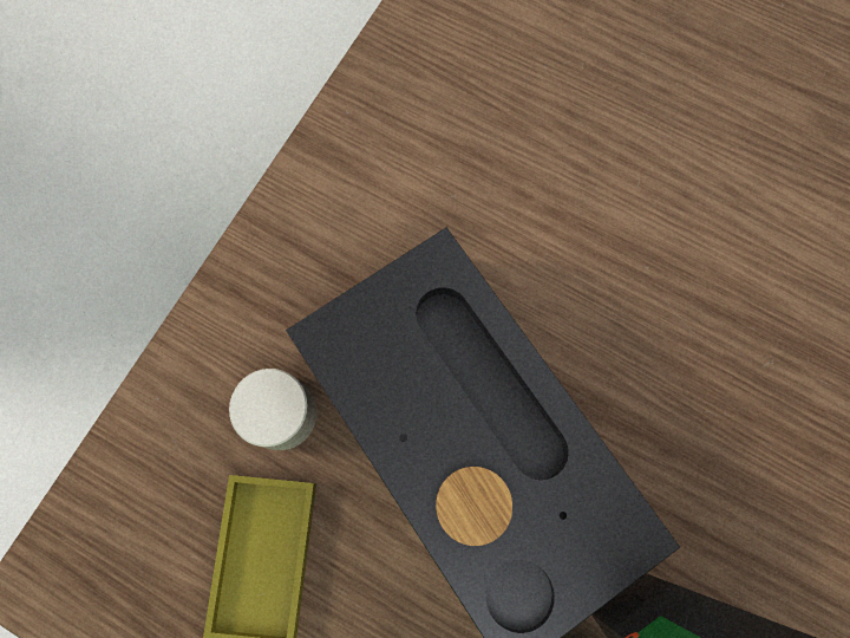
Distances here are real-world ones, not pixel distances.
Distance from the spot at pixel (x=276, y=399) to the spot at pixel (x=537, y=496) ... 16 cm
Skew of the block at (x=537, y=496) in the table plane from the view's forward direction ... 33 deg
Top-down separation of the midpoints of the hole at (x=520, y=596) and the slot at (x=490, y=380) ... 11 cm
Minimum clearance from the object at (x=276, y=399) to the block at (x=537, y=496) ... 1 cm
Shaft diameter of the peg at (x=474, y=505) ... 4 cm
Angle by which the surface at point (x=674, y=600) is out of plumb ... 0 deg
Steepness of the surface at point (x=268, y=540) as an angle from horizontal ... 0 deg
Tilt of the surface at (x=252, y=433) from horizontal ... 1 deg
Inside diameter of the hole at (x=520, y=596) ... 3 cm
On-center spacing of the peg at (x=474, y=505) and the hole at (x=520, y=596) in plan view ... 5 cm
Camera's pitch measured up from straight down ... 14 deg
